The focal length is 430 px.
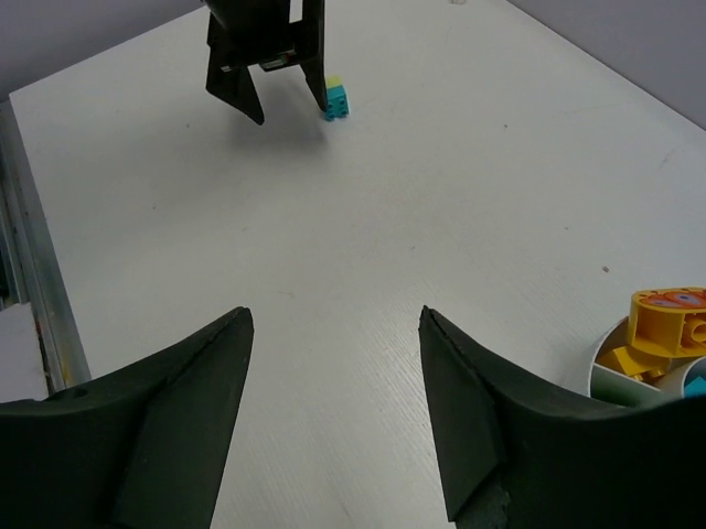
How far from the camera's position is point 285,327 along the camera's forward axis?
1.395ft

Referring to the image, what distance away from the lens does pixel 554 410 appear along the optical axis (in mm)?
67

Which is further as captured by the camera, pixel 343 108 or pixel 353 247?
pixel 343 108

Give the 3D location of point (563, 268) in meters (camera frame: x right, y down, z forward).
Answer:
(0.206, -0.003, 0.423)

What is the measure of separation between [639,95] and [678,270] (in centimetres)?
24.0

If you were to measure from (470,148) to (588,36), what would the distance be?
0.246m

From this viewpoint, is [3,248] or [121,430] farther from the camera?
[3,248]

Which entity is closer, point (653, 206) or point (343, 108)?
point (653, 206)

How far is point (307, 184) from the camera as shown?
50.8cm

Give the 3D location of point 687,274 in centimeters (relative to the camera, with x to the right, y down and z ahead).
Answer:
(31.7, 0.4, 40.5)

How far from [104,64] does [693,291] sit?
80.1 centimetres

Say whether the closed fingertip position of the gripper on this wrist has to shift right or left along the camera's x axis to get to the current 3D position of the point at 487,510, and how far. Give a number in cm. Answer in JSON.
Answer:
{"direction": "right", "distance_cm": 3.1}

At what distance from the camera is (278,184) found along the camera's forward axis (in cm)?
51.2

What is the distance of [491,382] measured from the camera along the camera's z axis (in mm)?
85

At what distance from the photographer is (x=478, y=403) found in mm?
82

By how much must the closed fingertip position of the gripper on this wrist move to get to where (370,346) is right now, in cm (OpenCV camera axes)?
(2.2, 5.4, 25.7)

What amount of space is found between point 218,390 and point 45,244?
0.519 meters

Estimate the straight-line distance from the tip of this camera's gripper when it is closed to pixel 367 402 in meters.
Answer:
0.254

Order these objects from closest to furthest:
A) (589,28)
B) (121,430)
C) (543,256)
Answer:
(121,430) → (543,256) → (589,28)

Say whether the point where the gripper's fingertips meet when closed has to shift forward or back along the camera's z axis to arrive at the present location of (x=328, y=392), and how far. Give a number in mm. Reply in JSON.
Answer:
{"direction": "forward", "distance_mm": 241}

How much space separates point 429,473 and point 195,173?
1.404 feet

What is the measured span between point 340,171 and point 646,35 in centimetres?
39.3

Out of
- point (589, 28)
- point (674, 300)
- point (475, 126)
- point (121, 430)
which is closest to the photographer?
point (121, 430)

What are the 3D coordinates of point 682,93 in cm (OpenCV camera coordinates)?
(38.2, -20.7, 49.6)

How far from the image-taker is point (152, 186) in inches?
20.99

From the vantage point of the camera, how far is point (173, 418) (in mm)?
87

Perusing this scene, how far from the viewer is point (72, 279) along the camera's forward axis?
480 mm
